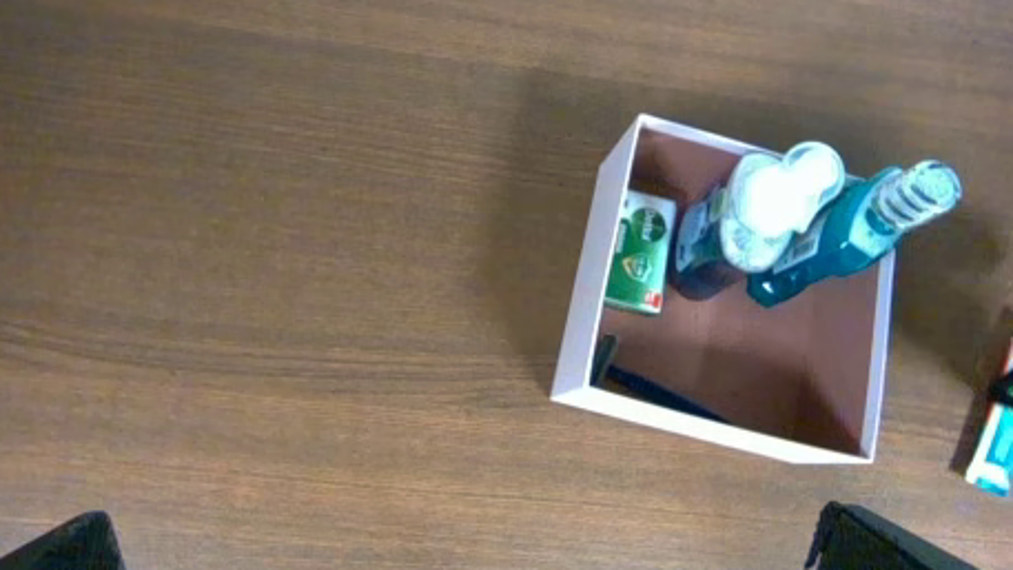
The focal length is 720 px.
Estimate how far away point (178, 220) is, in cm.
52.2
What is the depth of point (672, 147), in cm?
50.8
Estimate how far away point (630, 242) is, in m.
0.53
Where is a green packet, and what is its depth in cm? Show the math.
Pixel: (646, 211)
Opposite edges: (632, 308), (653, 195)
Size in the image = √((653 − 632)² + (308 − 195)²) = 115 px
Actual size ≈ 8.9 cm
Distance from the camera = focal length × actual size / size in the image = 720 × 8.9 / 115 = 55.7 cm
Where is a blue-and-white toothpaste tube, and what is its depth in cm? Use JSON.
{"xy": [996, 455], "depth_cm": 54.8}
